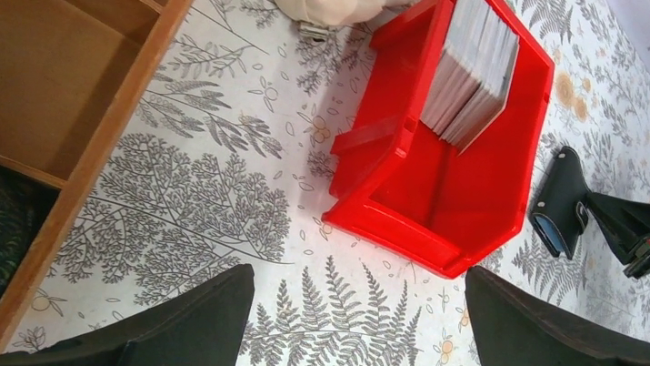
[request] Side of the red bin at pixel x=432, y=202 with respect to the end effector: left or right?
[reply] Right.
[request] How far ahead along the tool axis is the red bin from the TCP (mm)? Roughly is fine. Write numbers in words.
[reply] One hundred forty millimetres.
